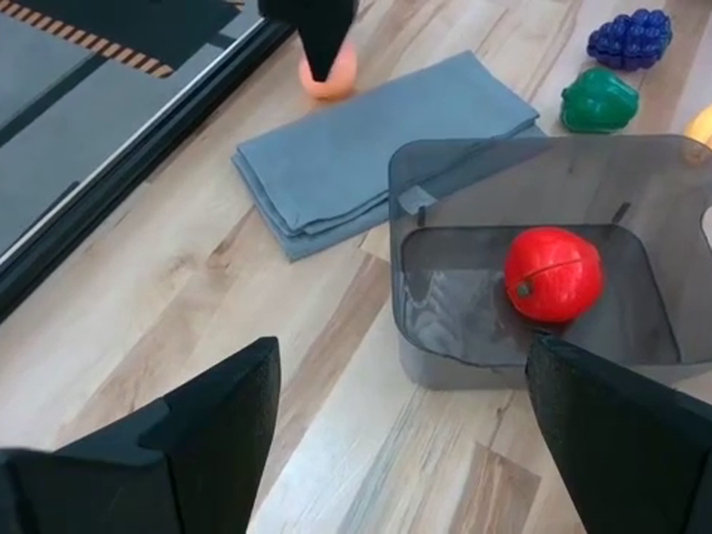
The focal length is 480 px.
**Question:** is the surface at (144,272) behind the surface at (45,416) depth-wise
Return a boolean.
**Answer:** true

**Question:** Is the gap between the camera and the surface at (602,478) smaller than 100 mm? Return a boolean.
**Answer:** true

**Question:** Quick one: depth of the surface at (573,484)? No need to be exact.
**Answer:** Depth: 87 mm.

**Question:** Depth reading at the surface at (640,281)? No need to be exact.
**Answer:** I'd estimate 329 mm.

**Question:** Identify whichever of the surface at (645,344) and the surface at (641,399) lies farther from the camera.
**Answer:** The more distant is the surface at (645,344).

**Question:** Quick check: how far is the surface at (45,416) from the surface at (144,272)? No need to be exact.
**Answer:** ~111 mm

